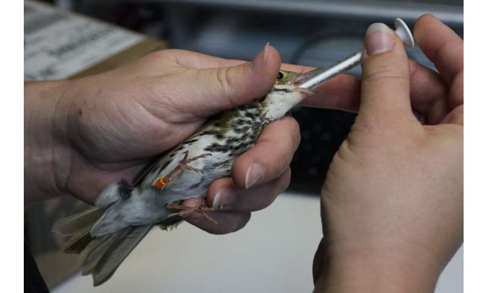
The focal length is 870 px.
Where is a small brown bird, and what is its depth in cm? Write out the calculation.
Position in the image: (169, 182)
Endpoints: (67, 252), (297, 74)
Size in pixels = sqrt((297 - 67)^2 + (252 - 74)^2) = 291 px
True size ≈ 15.0 cm
Distance = focal length * true size / size in pixels = 870 * 15.0 / 291 = 44.8 cm
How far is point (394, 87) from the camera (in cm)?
38.5
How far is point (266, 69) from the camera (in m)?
0.421
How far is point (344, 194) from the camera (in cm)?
37.7
